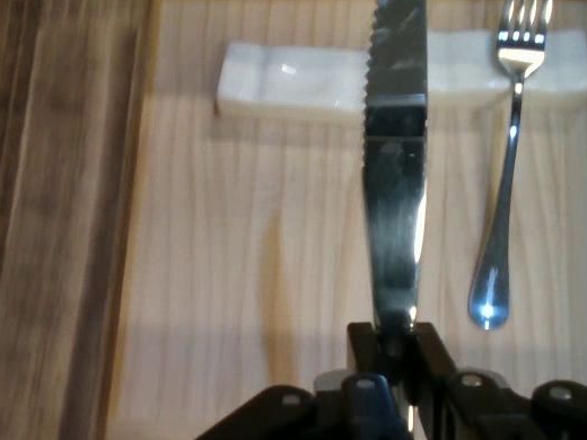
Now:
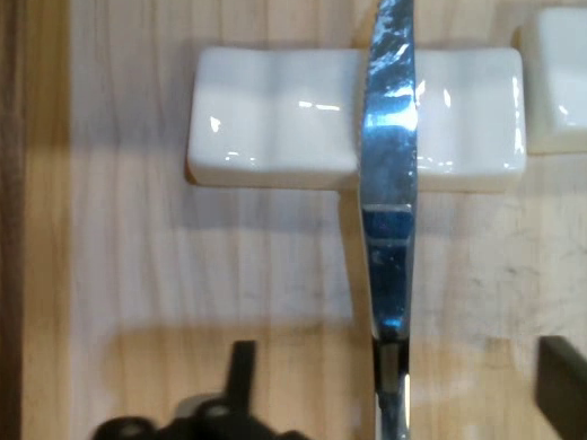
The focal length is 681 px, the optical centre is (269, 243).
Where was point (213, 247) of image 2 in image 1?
[227, 150]
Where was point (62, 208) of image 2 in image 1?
[144, 124]
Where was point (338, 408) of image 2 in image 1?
[288, 240]
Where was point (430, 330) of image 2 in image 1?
[344, 202]
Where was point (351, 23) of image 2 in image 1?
[314, 36]
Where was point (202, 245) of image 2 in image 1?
[220, 149]
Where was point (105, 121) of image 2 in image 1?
[173, 80]
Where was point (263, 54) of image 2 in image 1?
[262, 46]
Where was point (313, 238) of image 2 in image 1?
[282, 148]
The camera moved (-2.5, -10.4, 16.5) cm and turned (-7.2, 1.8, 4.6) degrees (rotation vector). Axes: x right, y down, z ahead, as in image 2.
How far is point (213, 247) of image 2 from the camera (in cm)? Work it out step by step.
In image 1: (227, 150)
Lens distortion: small
Without the rotation = (227, 150) rotated by (7.2, -1.8, -4.6) degrees = (193, 65)
Disparity in y = 65 - 247 = -182 px
Pixels from centre = 65 - 243 = -178 px
Depth = (focal length * move down - pixels from centre * move ahead) / disparity = (681 * (-10.4) - (-178) * 16.5) / (-182) = (-7082.4 - (-2937)) / (-182) = -4145.4 / (-182) = 22.8 cm
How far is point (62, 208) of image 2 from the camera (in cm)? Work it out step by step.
In image 1: (144, 124)
Lens distortion: small
Without the rotation = (144, 124) rotated by (7.2, -1.8, -4.6) degrees = (105, 44)
Disparity in y = 44 - 208 = -164 px
Pixels from centre = 44 - 243 = -199 px
Depth = (focal length * move down - pixels from centre * move ahead) / disparity = (681 * (-10.4) - (-199) * 16.5) / (-164) = (-7082.4 - (-3283.5)) / (-164) = -3798.9 / (-164) = 23.2 cm
